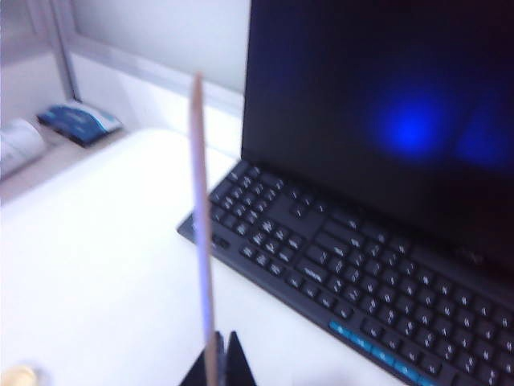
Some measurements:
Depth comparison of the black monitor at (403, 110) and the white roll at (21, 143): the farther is the white roll.
